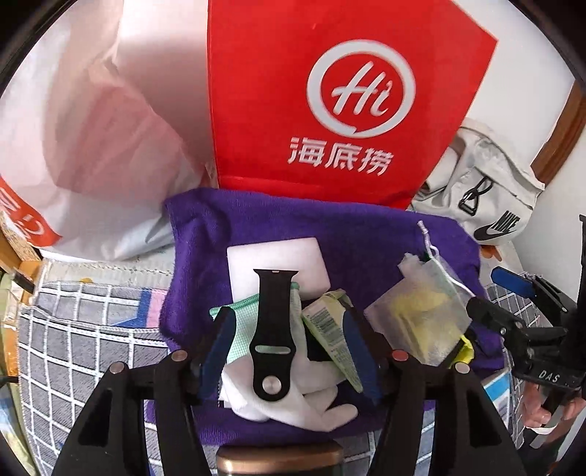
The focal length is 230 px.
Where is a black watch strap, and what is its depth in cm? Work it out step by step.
Pixel: (273, 337)
Opposite edges: (253, 335), (291, 336)
Apparent size = sqrt((291 - 253)^2 + (336 - 335)^2) = 38 px
Physical size ≈ 2.3 cm
Distance = focal length * physical size / apparent size = 230 * 2.3 / 38 = 13.9 cm
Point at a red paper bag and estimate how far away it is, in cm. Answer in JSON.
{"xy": [330, 110], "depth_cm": 14.3}
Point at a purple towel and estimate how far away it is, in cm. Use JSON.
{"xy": [366, 234], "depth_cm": 24.3}
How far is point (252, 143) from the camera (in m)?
0.17
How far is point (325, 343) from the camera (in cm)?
14.5
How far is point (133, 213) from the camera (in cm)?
14.7
